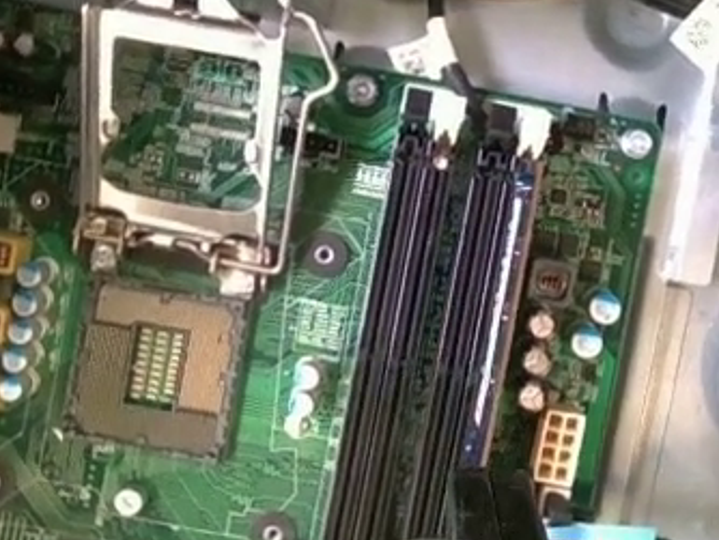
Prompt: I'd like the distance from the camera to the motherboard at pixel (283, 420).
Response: 228mm

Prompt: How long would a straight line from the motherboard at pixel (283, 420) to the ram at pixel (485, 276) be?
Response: 65mm

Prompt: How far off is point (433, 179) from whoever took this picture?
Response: 214mm

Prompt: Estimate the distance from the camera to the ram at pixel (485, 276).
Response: 214mm

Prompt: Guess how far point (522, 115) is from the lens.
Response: 201mm

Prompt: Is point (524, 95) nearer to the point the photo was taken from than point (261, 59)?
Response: nope

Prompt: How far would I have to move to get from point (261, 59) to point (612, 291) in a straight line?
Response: 106mm

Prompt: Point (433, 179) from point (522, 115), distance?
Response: 28mm

